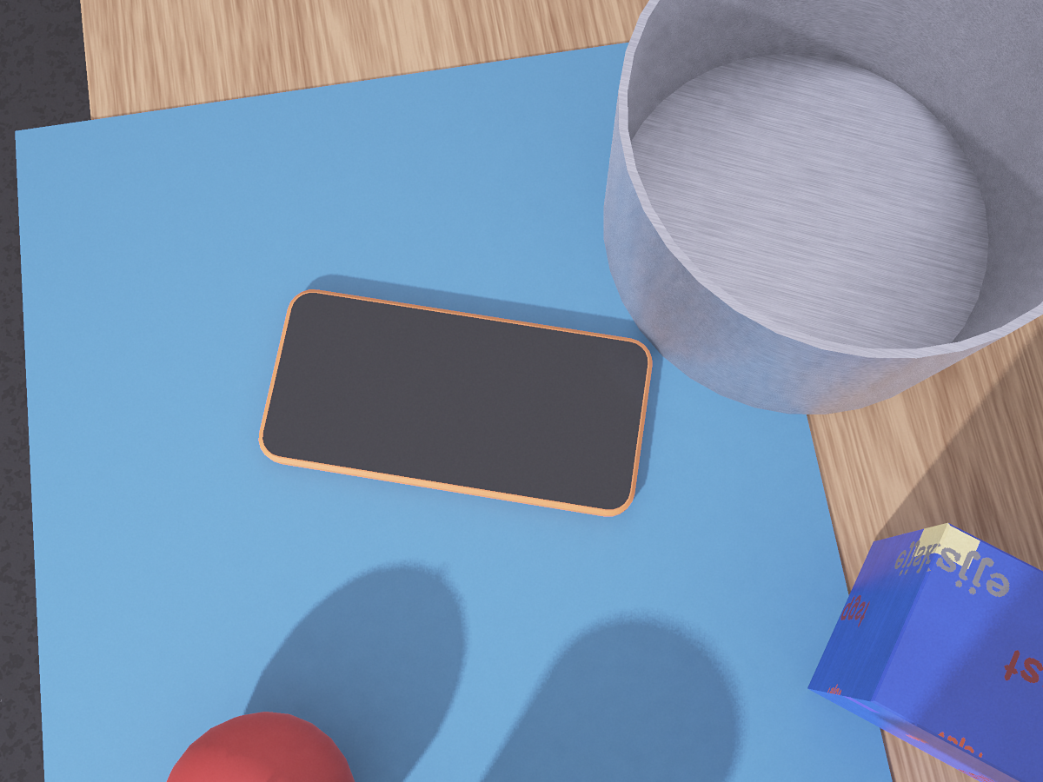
The depth of the phone @ 458,402 is 39.5 cm.
The actual distance between the phone @ 458,402 and point 938,400 is close to 19.6 cm.
The depth of point 6,430 is 102.8 cm.
The camera sees point 929,337 at a depth of 40.6 cm.
Along the camera's viewing axis, point 234,367 is 40.7 cm out.
Measured from the camera, the farther of point 440,198 and point 982,771 is point 440,198.
